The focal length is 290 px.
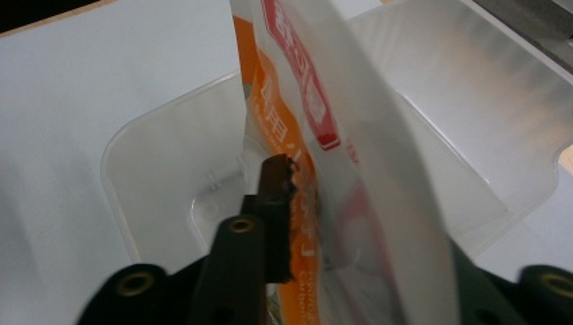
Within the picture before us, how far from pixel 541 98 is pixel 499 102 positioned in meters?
0.02

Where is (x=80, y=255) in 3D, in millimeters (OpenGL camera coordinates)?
(-144, -65, -204)

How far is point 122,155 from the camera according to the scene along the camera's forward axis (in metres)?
0.14

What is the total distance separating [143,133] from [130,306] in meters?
0.11

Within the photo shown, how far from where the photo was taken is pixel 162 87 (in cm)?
26.6

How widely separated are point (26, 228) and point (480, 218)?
334 millimetres

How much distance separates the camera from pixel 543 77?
6.59 inches

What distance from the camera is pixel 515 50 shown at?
172 mm

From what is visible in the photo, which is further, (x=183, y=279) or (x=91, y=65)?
(x=91, y=65)

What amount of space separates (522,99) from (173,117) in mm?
209

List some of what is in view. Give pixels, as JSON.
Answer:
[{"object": "pouch", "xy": [318, 136]}]

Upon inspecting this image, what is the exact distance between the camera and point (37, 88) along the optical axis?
0.861 ft

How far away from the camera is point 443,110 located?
0.765ft

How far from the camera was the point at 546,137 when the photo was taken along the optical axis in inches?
7.05

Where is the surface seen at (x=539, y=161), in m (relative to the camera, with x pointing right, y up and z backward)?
(0.163, 0.000, -0.187)

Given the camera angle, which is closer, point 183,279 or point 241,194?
point 183,279

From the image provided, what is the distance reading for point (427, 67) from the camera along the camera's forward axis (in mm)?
226

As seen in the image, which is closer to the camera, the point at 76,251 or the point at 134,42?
the point at 76,251
